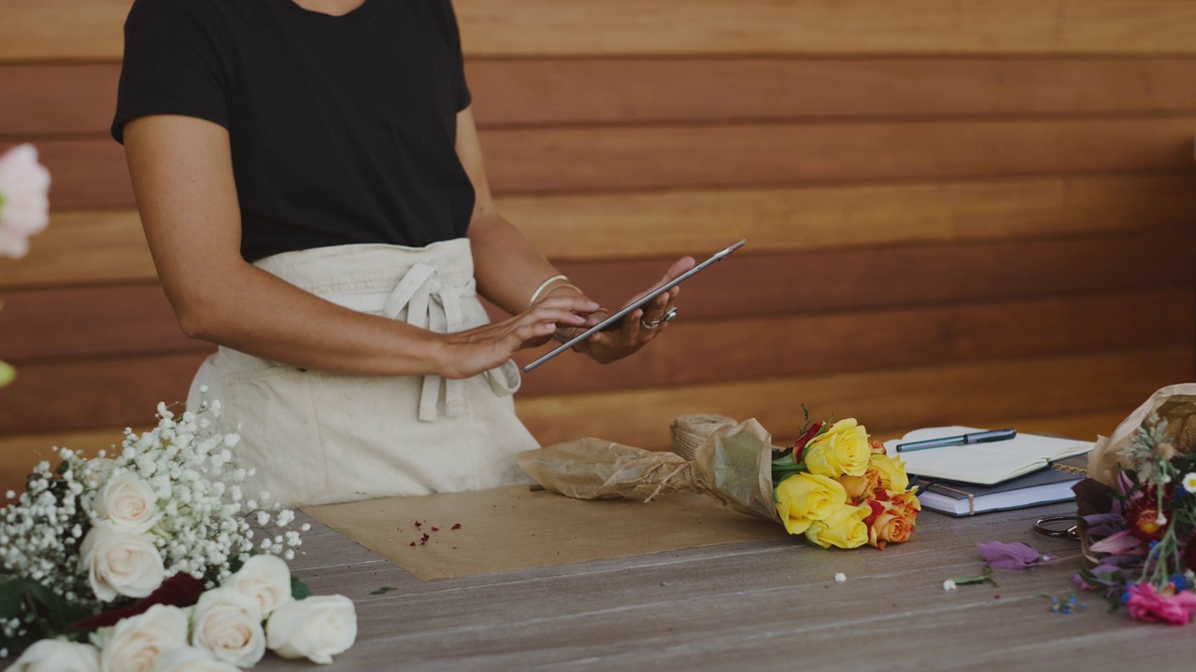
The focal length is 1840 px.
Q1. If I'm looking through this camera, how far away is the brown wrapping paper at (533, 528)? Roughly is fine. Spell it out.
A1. one hundred sixty-eight centimetres

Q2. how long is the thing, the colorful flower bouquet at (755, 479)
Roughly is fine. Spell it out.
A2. thirty-four centimetres

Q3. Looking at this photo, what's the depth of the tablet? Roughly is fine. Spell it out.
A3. one hundred eighty centimetres

